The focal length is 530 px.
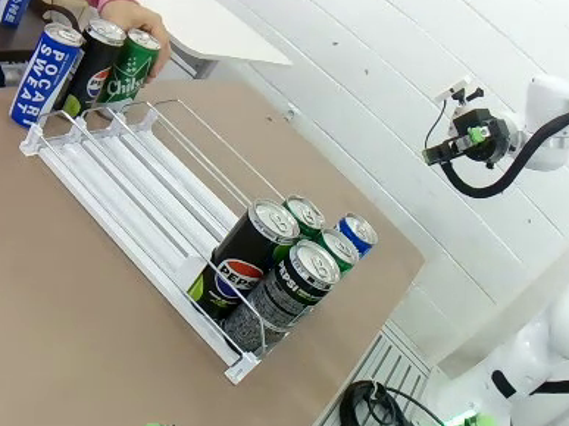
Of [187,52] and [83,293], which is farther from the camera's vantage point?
[187,52]

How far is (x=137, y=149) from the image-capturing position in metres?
0.728

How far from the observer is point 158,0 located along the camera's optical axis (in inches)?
54.02

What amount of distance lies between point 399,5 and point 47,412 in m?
1.867

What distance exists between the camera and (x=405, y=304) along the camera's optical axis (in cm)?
214.6

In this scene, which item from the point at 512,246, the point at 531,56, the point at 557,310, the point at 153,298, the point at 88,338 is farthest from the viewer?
the point at 512,246

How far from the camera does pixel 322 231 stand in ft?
1.874

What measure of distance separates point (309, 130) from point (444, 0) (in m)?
0.751

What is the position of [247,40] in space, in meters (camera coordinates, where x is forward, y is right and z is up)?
(1.592, -0.107, 0.537)

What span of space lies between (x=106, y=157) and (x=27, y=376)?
34.8 cm

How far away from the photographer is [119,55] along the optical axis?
2.257ft

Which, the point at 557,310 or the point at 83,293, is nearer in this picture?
the point at 83,293

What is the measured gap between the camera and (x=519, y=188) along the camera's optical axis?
180.3 cm

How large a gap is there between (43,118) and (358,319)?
521mm

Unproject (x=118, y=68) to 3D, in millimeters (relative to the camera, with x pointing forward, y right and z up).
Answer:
(705, -228, 207)

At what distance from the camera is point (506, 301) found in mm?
1912

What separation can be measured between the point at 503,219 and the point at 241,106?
47.10 inches

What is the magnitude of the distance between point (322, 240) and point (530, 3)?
1.577 m

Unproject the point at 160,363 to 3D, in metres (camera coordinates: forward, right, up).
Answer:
(0.488, -0.118, -0.144)

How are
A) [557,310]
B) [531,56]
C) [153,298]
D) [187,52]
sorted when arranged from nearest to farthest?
[153,298] → [557,310] → [187,52] → [531,56]

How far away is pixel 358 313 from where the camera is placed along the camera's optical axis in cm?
78.2

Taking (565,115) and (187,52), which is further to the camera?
(187,52)

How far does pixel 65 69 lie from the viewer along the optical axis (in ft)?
1.926
